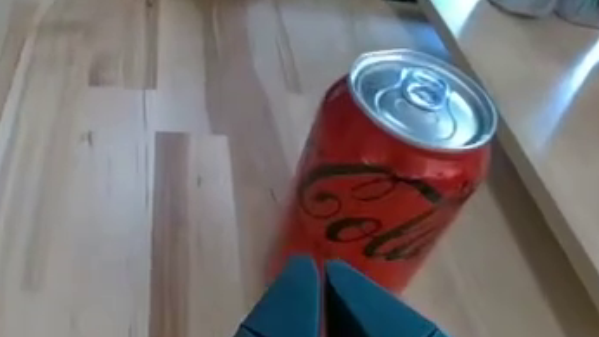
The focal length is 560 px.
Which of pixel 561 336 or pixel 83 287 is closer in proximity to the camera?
pixel 83 287

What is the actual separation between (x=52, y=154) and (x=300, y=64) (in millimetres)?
193

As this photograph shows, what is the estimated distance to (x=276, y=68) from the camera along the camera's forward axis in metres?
0.415

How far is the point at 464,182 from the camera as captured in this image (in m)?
0.189

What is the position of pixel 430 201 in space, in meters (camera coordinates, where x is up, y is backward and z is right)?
(-0.011, -0.190, 0.043)

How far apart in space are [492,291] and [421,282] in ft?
0.133

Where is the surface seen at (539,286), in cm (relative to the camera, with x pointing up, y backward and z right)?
(-6.6, -31.6, 13.4)

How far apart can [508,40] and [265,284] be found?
0.271m

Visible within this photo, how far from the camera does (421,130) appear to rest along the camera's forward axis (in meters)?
0.185

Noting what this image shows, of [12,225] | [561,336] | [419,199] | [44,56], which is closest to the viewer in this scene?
[419,199]

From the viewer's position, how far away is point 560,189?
0.310 m

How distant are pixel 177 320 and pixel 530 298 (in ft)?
0.623

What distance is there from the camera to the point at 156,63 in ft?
1.268

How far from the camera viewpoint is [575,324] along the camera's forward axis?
302 millimetres

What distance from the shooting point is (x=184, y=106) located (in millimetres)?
361

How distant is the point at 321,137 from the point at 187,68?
0.215 meters

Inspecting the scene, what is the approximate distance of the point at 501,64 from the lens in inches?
15.57

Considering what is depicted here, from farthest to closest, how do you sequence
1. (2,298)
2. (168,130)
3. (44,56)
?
(44,56)
(168,130)
(2,298)

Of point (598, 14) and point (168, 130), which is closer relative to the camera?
point (168, 130)

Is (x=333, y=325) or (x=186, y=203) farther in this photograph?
(x=186, y=203)

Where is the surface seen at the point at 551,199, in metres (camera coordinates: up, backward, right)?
(-0.017, -0.304, 0.134)

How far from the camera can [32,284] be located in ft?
0.812

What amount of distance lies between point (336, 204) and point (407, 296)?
113mm
